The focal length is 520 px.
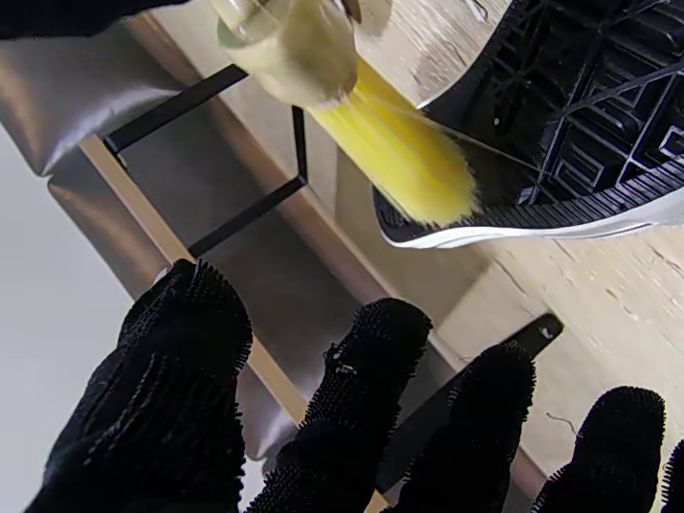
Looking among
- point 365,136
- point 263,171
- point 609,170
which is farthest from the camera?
point 263,171

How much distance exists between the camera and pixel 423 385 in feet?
1.725

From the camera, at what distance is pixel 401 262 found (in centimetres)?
46.1

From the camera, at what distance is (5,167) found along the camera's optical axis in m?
0.548

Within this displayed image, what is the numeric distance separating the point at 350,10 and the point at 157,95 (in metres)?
0.364

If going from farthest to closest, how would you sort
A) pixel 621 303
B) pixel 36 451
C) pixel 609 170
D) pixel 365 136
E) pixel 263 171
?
pixel 263 171 → pixel 36 451 → pixel 621 303 → pixel 365 136 → pixel 609 170

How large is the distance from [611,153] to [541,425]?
35.0 centimetres

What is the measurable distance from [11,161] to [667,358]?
0.596 m

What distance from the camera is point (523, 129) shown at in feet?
0.489

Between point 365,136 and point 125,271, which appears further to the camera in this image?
point 125,271

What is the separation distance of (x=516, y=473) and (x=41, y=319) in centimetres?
47.9

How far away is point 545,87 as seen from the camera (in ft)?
0.460

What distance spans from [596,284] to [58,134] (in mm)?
540

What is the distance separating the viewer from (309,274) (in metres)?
0.567

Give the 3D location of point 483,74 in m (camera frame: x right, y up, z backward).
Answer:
(0.046, 0.059, -0.168)

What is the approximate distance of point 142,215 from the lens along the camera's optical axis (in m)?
0.332

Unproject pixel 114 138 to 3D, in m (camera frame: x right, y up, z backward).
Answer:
(-0.143, 0.074, -0.344)

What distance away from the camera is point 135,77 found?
0.599m

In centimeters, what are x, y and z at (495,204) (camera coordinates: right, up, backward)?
(4.9, 1.6, -16.4)

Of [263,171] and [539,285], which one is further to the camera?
[263,171]

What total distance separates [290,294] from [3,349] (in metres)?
0.268

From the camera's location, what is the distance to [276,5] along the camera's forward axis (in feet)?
0.408

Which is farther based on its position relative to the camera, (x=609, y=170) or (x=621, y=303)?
(x=621, y=303)
